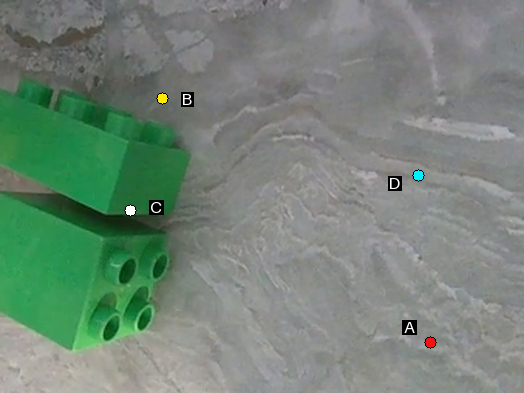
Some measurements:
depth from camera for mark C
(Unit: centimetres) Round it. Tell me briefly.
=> That's 16 centimeters.
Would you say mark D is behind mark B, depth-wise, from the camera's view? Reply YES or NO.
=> NO
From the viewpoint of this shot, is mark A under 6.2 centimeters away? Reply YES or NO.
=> NO
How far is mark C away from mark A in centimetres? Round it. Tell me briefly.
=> My estimate is 8 centimeters.
